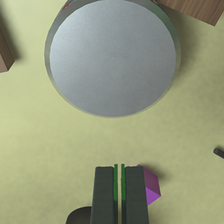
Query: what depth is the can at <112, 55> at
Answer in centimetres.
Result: 17.4cm
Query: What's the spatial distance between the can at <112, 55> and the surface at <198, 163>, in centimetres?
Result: 15.1cm
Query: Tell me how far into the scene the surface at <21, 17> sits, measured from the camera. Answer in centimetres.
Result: 19.6cm
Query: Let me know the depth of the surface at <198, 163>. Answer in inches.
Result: 10.6in
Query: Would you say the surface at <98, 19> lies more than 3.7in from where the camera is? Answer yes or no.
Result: Yes
